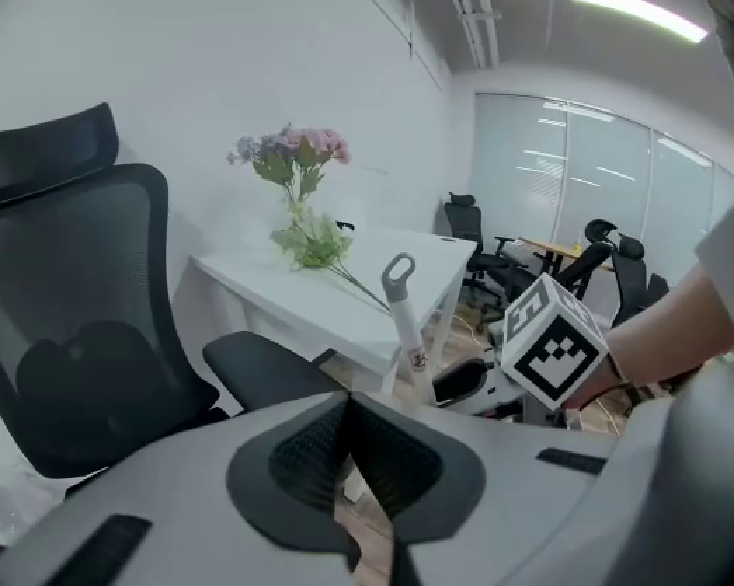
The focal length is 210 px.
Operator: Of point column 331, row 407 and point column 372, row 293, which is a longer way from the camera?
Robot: Point column 372, row 293
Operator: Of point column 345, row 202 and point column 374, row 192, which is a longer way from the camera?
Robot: Point column 374, row 192
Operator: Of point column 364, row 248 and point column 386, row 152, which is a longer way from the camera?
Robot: Point column 386, row 152
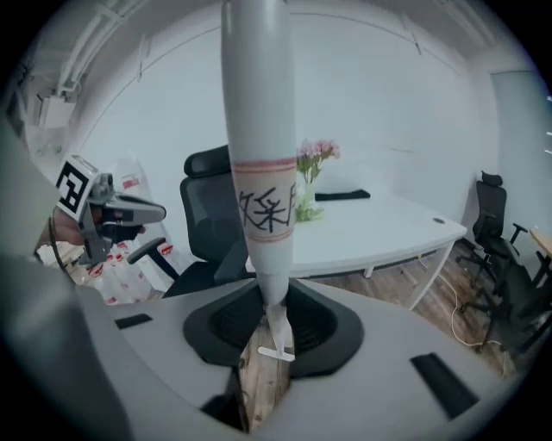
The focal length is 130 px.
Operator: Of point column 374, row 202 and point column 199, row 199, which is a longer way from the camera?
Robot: Point column 199, row 199
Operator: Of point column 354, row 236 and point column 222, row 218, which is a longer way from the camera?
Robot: Point column 222, row 218
